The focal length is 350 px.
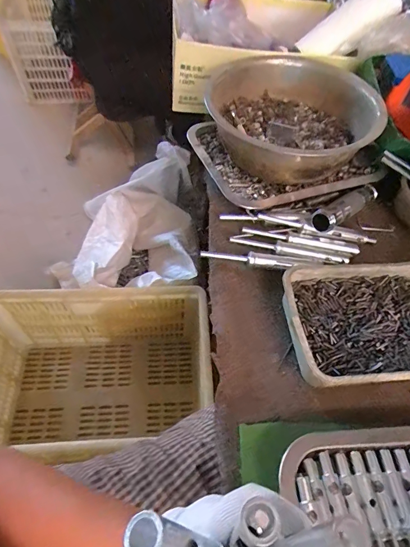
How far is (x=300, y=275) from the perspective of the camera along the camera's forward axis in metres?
0.375

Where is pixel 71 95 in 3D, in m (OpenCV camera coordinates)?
(-0.559, -0.747, 1.472)

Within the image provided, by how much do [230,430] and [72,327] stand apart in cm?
64.5

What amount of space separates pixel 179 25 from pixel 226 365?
512 millimetres

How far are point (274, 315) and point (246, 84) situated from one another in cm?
33.3

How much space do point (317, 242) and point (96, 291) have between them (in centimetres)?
49.0

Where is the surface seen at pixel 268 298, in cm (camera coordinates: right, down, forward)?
(7.1, 2.8, 39.4)

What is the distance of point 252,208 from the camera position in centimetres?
42.9

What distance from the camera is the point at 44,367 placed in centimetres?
88.2

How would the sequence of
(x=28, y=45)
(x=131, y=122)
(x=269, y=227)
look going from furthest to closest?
(x=28, y=45) → (x=131, y=122) → (x=269, y=227)

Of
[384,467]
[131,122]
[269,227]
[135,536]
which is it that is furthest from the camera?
[131,122]

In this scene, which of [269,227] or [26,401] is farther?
[26,401]

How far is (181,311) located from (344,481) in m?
0.602

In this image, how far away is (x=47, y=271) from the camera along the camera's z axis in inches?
39.34

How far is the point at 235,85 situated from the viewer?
0.487 m

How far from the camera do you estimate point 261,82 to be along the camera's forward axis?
0.502 metres

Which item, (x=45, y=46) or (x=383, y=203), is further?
(x=45, y=46)

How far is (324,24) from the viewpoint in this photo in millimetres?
515

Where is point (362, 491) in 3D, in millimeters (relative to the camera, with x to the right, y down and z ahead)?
(119, 165, 265)

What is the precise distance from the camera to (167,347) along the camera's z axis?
0.926 m

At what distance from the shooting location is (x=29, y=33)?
1379mm

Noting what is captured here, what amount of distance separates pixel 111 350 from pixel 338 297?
69.4cm
